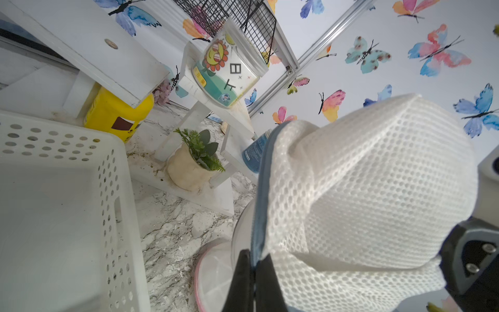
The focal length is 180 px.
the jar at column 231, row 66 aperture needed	8.7 centimetres
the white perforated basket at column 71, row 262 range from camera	22.4 centimetres
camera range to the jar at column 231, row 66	23.6 centimetres
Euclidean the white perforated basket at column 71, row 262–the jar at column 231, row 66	31.6 centimetres
